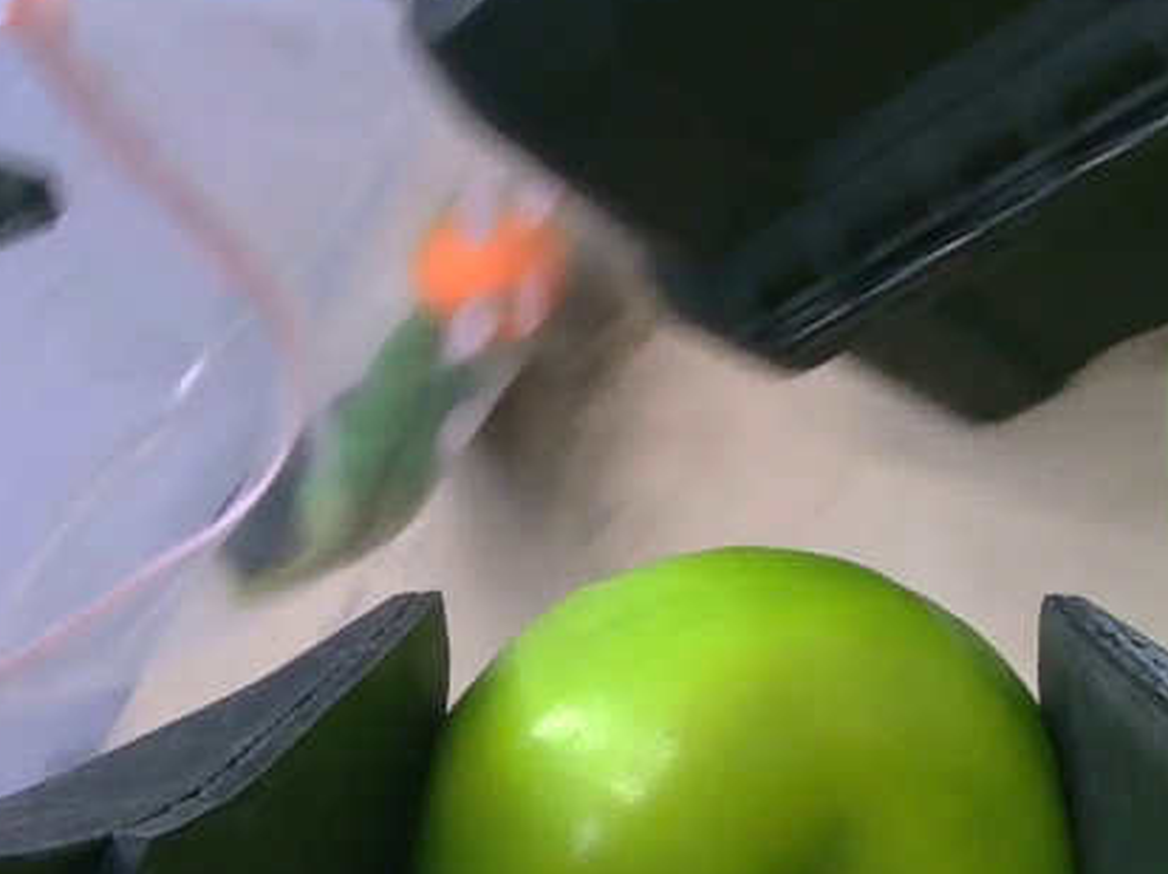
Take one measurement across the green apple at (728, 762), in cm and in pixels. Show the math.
Real size: about 6.3 cm
Endpoints: (436, 762), (1053, 762)
Size in the image = 1053 - 436 = 617 px
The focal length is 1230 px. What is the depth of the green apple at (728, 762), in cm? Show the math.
Distance = focal length * real size / size in the image = 1230 * 6.3 / 617 = 12.6 cm
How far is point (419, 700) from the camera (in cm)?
12.4
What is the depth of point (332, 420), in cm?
43.5
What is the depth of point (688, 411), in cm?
47.0
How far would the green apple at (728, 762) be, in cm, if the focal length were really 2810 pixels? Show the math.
Distance = focal length * real size / size in the image = 2810 * 6.3 / 617 = 28.7 cm
